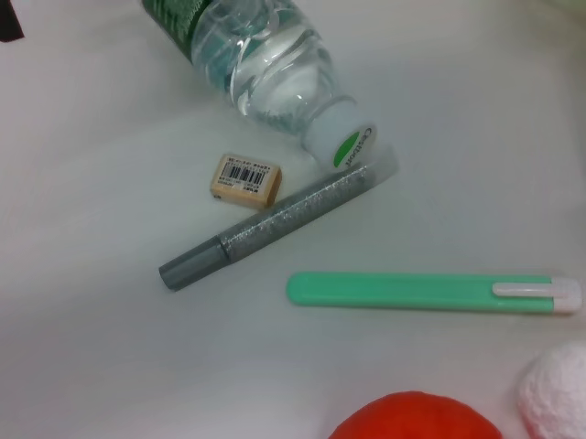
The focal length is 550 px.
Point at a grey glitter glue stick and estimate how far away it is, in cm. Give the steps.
Location: (244, 238)
Endpoints: (163, 282), (393, 159)
Span in the image = √((393 - 163)² + (282 - 159)²) = 261 px
Actual span ≈ 13.0 cm
Depth = focal length × actual span / span in the image = 550 × 13.0 / 261 = 27.4 cm
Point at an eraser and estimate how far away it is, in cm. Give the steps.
Location: (244, 182)
Endpoints: (215, 174), (278, 189)
Span in the image = √((278 - 215)² + (189 - 174)²) = 65 px
Actual span ≈ 3.3 cm
Depth = focal length × actual span / span in the image = 550 × 3.3 / 65 = 27.9 cm
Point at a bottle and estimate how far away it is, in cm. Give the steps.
Location: (257, 49)
Endpoints: (227, 100), (313, 28)
Span in the image = √((313 - 227)² + (100 - 28)²) = 112 px
Actual span ≈ 5.4 cm
Depth = focal length × actual span / span in the image = 550 × 5.4 / 112 = 26.5 cm
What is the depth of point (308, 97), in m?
0.261
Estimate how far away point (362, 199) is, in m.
0.278
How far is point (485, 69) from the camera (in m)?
0.302
